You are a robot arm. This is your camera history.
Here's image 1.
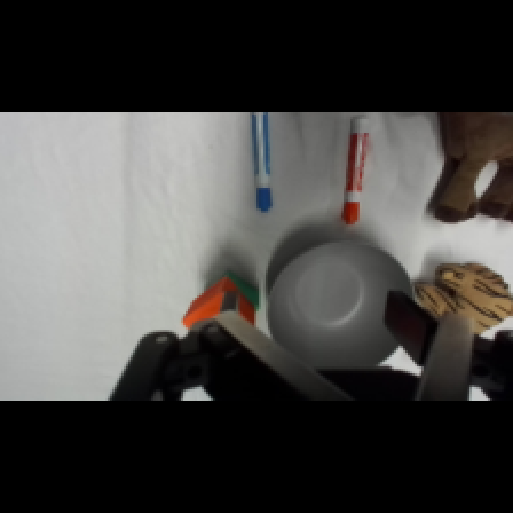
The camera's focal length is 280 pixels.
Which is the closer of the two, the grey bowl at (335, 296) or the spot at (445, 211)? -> The spot at (445, 211).
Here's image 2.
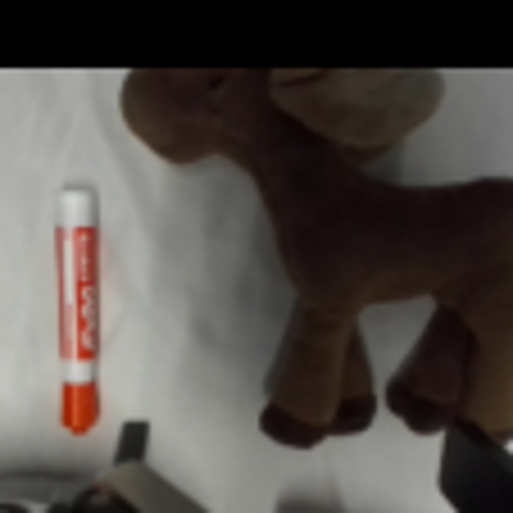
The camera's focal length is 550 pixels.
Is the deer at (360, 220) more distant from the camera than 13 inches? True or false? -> False.
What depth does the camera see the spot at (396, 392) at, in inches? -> Approx. 10.6 inches.
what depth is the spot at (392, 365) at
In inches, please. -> Approx. 11.1 inches.
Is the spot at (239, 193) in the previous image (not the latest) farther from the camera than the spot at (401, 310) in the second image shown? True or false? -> True.
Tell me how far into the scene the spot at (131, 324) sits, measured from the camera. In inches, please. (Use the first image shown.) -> Approx. 15.8 inches.
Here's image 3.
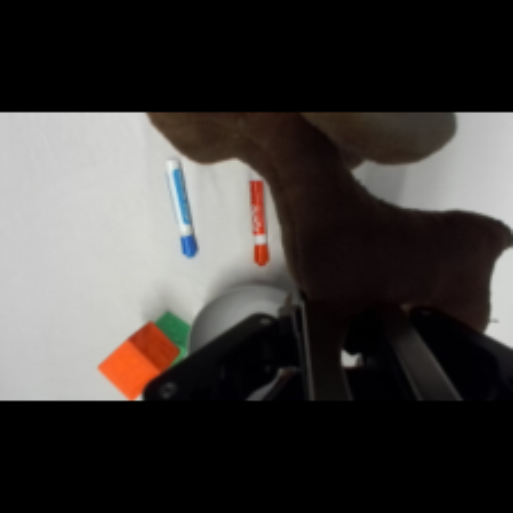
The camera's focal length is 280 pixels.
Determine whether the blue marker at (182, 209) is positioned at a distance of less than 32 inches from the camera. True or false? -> True.
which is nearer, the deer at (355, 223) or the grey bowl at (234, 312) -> The deer.
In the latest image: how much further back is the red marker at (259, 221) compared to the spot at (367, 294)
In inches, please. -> Approx. 8.8 inches.
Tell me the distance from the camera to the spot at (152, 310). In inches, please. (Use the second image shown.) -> Approx. 10.7 inches.
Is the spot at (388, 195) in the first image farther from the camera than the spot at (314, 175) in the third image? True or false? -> True.
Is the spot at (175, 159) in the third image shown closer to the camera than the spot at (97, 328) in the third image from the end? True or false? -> True.
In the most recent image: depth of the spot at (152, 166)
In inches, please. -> Approx. 14.0 inches.
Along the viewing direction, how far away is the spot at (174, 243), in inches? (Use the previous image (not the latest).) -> Approx. 10.7 inches.
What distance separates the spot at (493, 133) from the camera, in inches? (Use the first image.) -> Approx. 11.0 inches.
